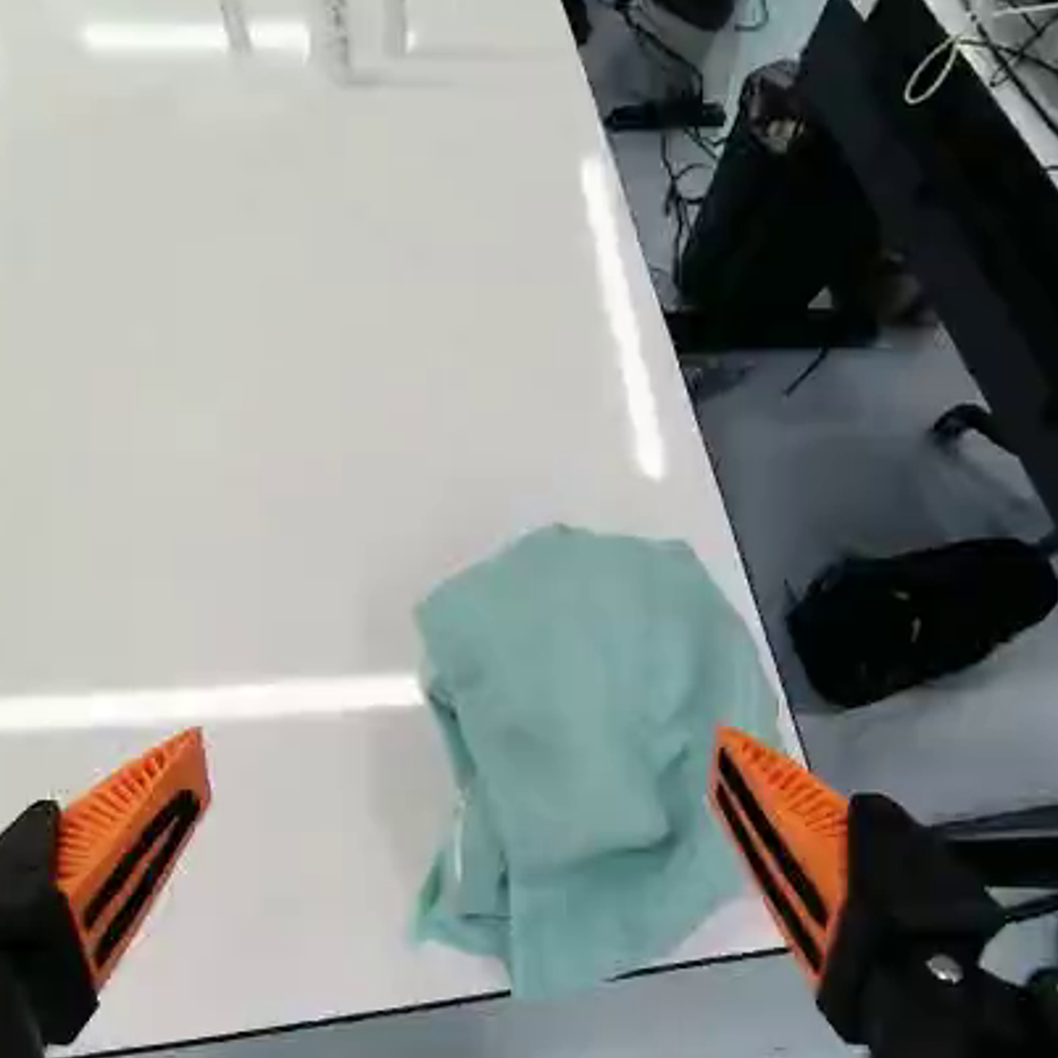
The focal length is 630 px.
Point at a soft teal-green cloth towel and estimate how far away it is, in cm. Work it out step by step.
Position in the image: (588, 656)
Endpoints: (596, 535), (596, 980)
Span in pixels = 980 − 535 = 445 px
Physical span ≈ 18.6 cm
Distance from the camera = focal length × physical span / span in pixels = 630 × 18.6 / 445 = 26.3 cm
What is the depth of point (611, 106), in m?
1.711
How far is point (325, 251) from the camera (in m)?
0.428
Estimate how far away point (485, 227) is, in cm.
44.5
